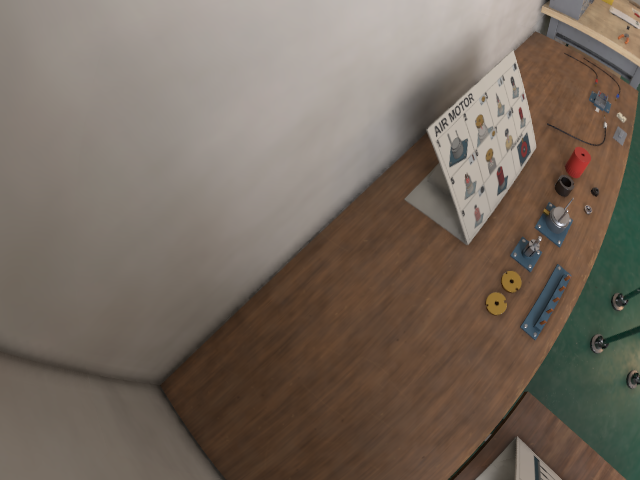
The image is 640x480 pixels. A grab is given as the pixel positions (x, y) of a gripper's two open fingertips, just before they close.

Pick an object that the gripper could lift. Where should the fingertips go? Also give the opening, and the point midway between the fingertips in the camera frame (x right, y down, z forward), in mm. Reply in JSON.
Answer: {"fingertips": [[526, 236], [543, 251]], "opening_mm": 53, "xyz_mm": [472, 9, 574]}

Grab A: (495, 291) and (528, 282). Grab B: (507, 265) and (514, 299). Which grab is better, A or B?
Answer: B

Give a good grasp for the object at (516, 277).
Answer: [[500, 270], [521, 294]]

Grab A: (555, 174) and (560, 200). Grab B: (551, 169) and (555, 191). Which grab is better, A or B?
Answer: A

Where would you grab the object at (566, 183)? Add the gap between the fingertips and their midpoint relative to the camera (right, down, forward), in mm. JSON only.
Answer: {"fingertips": [[553, 179], [572, 196]], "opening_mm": 71, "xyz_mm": [659, -141, 664]}

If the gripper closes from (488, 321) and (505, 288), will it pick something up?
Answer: No

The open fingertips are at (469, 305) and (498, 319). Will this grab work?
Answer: No

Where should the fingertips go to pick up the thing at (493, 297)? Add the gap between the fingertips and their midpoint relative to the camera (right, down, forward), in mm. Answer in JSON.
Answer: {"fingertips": [[480, 297], [511, 310]], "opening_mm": 79, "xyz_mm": [379, 137, 591]}

